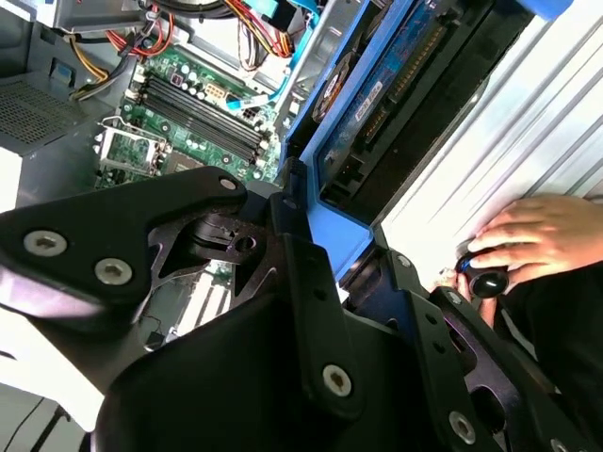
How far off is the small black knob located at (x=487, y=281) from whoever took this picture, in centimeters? Around 45.2cm
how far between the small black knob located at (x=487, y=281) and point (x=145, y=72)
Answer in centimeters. Around 45.5cm
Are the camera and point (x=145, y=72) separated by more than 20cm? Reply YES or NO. YES
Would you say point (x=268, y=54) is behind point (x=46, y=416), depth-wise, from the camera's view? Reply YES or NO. NO
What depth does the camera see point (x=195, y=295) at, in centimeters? Around 47.5cm
